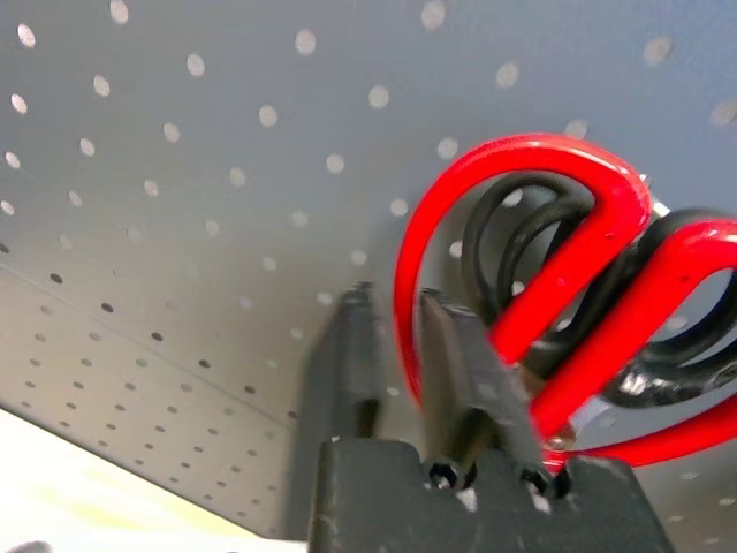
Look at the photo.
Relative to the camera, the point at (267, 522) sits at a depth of 29.0 centimetres.
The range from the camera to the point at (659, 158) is 11.8 centimetres.
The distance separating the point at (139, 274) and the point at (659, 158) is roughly 18.1 centimetres.
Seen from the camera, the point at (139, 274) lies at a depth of 18.1 centimetres.
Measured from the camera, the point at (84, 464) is 27.8 centimetres away.
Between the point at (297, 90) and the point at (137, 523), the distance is 27.4 centimetres.
